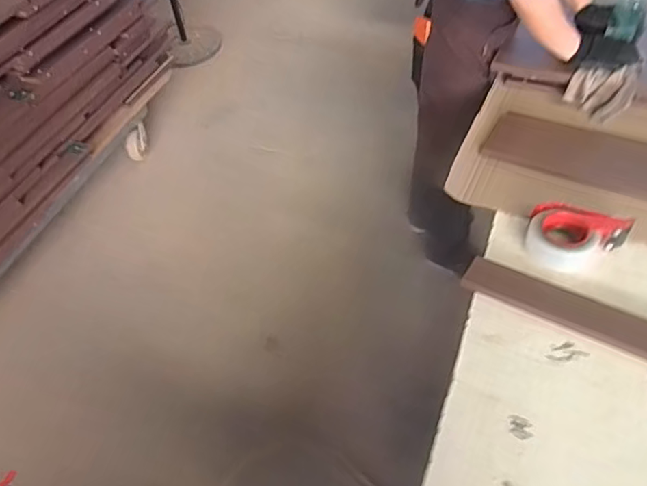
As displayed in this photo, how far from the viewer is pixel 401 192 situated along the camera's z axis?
7.488 feet

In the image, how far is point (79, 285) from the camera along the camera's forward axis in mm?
1808

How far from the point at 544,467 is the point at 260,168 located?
1822 millimetres

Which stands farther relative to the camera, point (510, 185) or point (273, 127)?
point (273, 127)

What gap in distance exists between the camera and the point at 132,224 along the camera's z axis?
2.007m

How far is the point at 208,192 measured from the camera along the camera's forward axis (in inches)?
86.86

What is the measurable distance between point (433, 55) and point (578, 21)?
0.346 metres

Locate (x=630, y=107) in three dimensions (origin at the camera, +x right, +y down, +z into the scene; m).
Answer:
(0.682, -0.297, 1.260)

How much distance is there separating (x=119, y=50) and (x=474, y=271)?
5.436 feet

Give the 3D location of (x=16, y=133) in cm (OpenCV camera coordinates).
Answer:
(-97.4, -34.7, 161.3)

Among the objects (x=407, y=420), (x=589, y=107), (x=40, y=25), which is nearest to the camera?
(x=589, y=107)

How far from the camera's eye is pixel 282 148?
2.365 m

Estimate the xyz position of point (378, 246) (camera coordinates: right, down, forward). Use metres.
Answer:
(0.225, 0.017, 2.214)

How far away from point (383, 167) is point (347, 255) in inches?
16.61

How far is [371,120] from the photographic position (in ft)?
7.701

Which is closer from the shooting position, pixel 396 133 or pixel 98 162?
pixel 98 162

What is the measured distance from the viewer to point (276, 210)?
2.272 metres

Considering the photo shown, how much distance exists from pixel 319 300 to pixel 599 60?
49.17 inches

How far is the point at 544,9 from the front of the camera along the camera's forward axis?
122.5cm

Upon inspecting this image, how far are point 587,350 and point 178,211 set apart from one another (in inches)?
64.74

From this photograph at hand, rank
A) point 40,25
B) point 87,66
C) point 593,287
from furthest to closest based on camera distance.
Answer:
point 87,66, point 40,25, point 593,287

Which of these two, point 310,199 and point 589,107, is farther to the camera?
point 310,199

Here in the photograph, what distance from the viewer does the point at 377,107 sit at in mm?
2340
